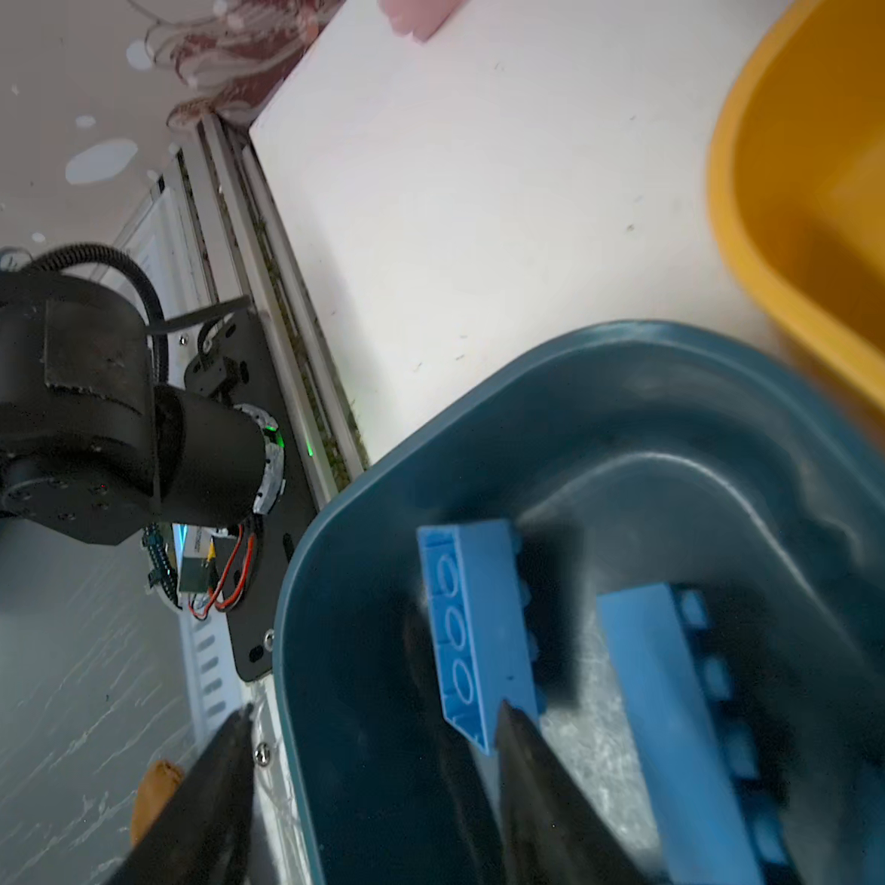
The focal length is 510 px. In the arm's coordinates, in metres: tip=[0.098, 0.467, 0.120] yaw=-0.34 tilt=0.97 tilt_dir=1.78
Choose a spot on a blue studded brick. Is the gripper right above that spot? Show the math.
Blue studded brick: at (479, 626)
Going straight down, the gripper lands at: (562, 689)
Error right in the picture ≈ -0.012 m
Error up in the picture ≈ 0.019 m
Picture right, in the arm's axes = (cos(yaw), sin(yaw)) = (cos(-0.34), sin(-0.34)) = (0.943, -0.333)
Picture up, in the arm's axes = (-sin(yaw), cos(yaw)) = (0.333, 0.943)
Move = error right × picture right + error up × picture up = -0.012 × (0.943, -0.333) + 0.019 × (0.333, 0.943) = (-0.005, 0.022) m
New position = tip + move = (0.098, 0.467) + (-0.005, 0.022) = (0.093, 0.489) m
Length of the move = √((-0.005)² + 0.022²) = 0.023 m
Lined up (within 0.02 m)? 0.023 ≥ 0.02, so no
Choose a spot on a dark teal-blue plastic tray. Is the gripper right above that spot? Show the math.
Dark teal-blue plastic tray: at (438, 439)
Going straight down, the gripper lands at: (562, 689)
Error right in the picture ≈ -0.008 m
Error up in the picture ≈ 0.068 m
Picture right, in the arm's axes = (cos(yaw), sin(yaw)) = (cos(-0.34), sin(-0.34)) = (0.943, -0.333)
Picture up, in the arm's axes = (-sin(yaw), cos(yaw)) = (0.333, 0.943)
Move = error right × picture right + error up × picture up = -0.008 × (0.943, -0.333) + 0.068 × (0.333, 0.943) = (0.015, 0.067) m
New position = tip + move = (0.098, 0.467) + (0.015, 0.067) = (0.113, 0.534) m
Length of the move = √(0.015² + 0.067²) = 0.069 m
Lined up (within 0.02 m)? 0.069 ≥ 0.02, so no
